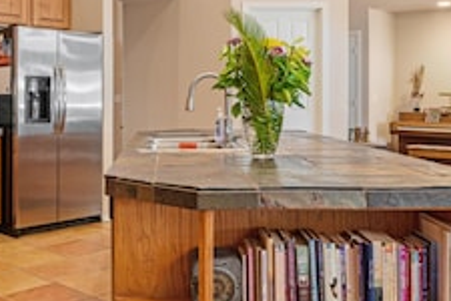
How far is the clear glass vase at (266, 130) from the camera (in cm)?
226.4
